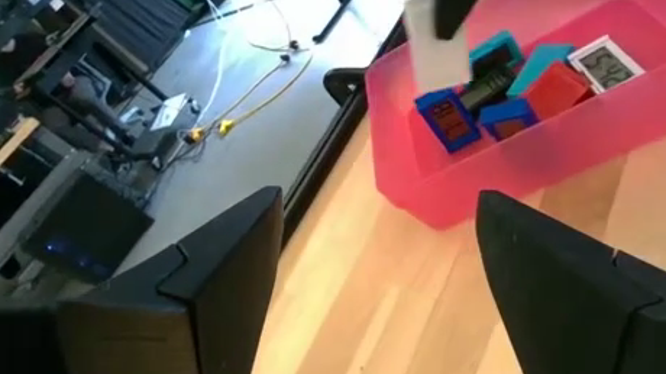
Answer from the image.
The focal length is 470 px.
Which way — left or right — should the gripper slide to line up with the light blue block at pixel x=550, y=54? right
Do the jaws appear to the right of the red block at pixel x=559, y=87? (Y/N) N.
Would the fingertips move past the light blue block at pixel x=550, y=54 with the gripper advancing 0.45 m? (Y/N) Y.
